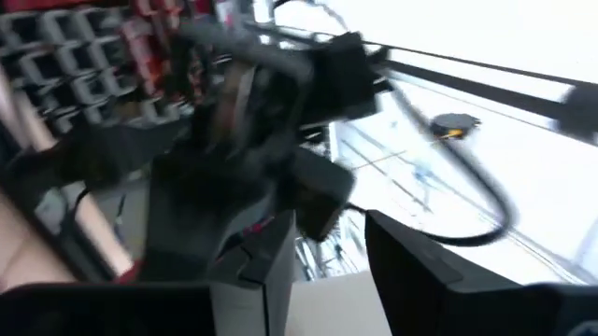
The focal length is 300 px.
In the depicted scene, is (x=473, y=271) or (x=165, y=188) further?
(x=165, y=188)

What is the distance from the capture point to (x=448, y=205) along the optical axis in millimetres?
2781

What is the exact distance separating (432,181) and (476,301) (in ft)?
10.23

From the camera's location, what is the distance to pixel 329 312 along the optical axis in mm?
354

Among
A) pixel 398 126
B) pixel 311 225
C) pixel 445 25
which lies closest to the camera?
pixel 311 225

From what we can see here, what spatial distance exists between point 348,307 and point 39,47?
1.98 metres

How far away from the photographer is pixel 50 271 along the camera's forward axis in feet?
1.35

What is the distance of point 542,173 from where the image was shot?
1.82m

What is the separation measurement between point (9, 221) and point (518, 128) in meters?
2.32

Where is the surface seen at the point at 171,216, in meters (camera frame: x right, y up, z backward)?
(-0.058, -0.020, -0.133)

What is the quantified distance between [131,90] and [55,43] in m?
0.40

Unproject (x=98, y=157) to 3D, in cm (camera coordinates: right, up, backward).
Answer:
(-26.9, 1.8, -39.7)

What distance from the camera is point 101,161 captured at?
0.40 m

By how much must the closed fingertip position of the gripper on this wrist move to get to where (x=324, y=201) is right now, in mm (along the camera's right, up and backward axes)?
(4, 0, -79)

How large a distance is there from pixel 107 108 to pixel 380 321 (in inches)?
75.77

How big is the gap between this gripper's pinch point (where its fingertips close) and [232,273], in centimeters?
5.3

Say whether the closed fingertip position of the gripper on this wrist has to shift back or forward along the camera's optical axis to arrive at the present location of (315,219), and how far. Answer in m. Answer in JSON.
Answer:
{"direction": "forward", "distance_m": 0.087}

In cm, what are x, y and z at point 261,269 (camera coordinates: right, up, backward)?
(-0.9, -2.1, -6.4)

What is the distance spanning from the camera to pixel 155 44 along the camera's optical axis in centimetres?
181.6

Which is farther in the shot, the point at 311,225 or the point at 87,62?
the point at 87,62

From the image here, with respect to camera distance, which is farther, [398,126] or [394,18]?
[398,126]

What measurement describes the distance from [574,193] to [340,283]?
6.523 ft

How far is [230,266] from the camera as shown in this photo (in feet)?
0.22

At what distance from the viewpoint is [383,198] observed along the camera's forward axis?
3.62 meters

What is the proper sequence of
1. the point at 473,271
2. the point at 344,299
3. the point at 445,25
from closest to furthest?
the point at 473,271 < the point at 344,299 < the point at 445,25

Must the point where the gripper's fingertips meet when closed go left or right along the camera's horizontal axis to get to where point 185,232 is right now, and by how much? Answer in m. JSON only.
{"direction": "left", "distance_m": 0.062}

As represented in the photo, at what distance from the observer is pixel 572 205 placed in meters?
1.72
